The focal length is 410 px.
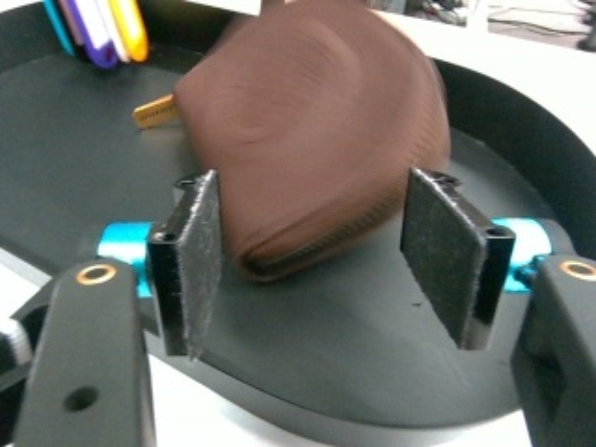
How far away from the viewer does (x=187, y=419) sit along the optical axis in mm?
113

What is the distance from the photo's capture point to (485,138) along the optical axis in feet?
0.58

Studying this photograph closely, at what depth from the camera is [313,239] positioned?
0.13 m

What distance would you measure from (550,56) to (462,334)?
0.750 ft

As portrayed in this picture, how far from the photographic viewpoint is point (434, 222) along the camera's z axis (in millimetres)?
93

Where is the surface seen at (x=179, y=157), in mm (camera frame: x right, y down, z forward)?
(-54, -30, 181)

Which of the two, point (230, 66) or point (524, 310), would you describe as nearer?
point (524, 310)

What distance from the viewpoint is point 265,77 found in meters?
0.15

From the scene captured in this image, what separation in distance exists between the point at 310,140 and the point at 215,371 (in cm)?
8.0

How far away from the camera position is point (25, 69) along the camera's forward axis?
223 mm

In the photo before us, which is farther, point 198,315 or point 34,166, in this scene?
point 34,166

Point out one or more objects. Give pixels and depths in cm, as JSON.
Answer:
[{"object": "brown zip pouch", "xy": [315, 120], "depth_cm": 14.0}, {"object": "black oval tray", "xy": [6, 159], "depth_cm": 17.9}]

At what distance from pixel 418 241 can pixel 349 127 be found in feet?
0.16

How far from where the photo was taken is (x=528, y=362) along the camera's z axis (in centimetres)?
7.3

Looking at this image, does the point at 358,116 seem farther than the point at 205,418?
Yes

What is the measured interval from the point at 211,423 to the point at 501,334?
0.09 m

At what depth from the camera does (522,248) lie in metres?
0.08

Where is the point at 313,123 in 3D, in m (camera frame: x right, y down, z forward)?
(0.005, -0.034, 0.139)
